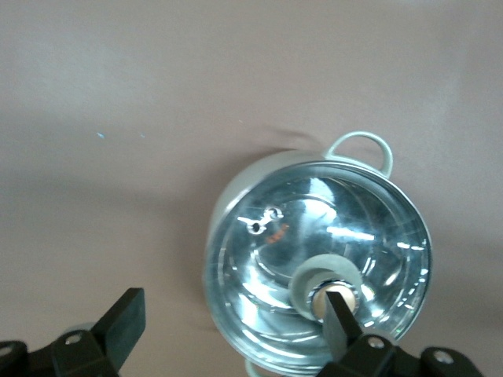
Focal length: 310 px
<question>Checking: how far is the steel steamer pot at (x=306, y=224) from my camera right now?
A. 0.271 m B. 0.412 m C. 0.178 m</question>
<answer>B</answer>
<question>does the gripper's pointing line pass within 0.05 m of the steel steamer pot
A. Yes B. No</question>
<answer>B</answer>
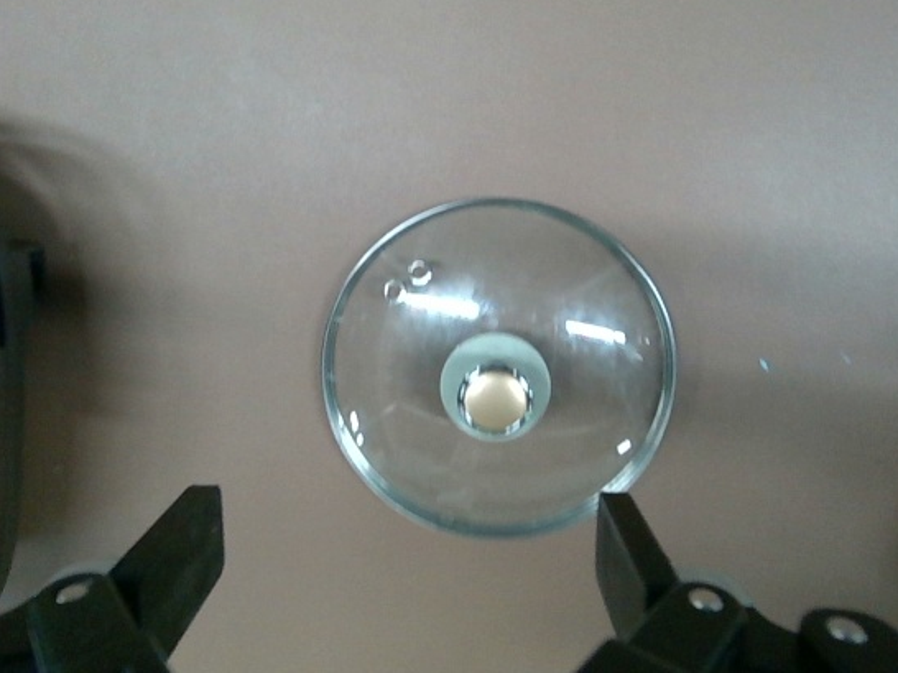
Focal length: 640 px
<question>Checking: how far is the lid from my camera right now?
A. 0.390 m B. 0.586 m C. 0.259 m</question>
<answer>A</answer>
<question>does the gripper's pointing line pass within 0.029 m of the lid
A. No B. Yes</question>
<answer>A</answer>
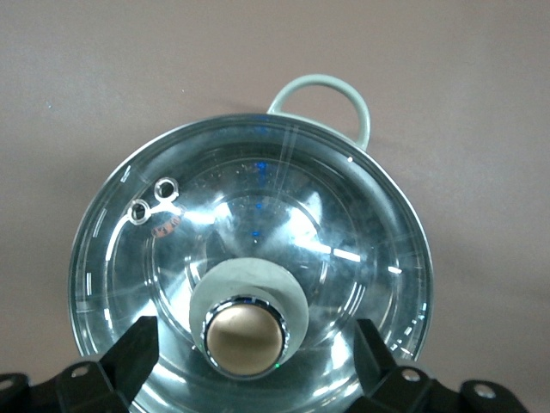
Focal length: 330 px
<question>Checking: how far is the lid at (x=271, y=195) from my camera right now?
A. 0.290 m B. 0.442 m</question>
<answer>A</answer>
